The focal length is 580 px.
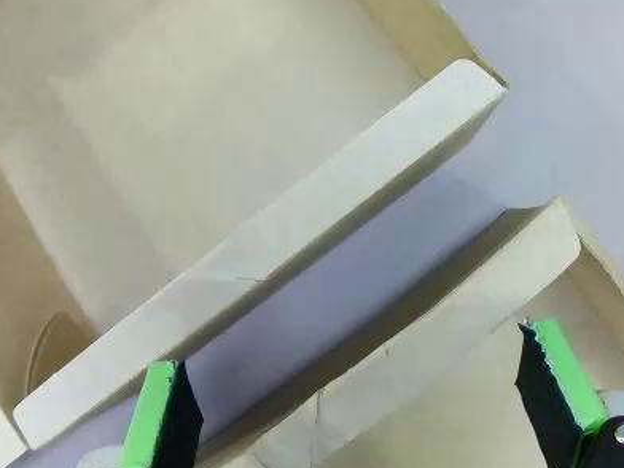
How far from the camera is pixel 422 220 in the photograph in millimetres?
236

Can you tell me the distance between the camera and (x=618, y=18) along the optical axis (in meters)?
0.22

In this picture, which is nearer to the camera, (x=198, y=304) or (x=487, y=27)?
(x=198, y=304)

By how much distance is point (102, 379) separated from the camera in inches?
6.12

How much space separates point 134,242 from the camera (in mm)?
251

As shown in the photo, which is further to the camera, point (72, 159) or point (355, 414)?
point (72, 159)

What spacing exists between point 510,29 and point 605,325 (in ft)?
0.44

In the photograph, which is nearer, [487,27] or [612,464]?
[612,464]

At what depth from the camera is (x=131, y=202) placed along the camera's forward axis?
0.25 m

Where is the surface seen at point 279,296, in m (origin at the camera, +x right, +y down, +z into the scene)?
(-0.014, 0.027, 0.242)

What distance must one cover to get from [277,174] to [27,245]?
4.74 inches

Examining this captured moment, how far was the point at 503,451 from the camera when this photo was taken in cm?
22.8

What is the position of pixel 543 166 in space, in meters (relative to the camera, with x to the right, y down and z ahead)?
(0.098, -0.028, 0.229)

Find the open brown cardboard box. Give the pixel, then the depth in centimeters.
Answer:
(288, 244), 15.0 centimeters

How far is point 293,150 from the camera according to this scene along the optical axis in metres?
0.24

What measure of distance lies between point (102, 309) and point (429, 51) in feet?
0.59

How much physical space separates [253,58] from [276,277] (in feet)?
0.41

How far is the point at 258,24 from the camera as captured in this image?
244mm
